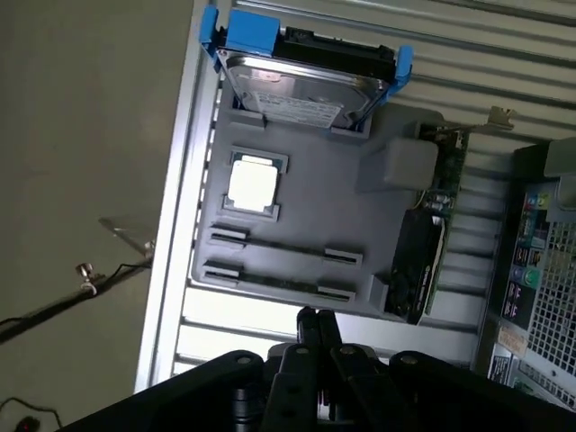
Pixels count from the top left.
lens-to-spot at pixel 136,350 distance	1.244 metres
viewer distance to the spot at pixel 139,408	0.078 metres
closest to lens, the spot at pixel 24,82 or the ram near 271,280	the ram near 271,280
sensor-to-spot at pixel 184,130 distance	0.349 metres
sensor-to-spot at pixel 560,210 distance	0.290 metres
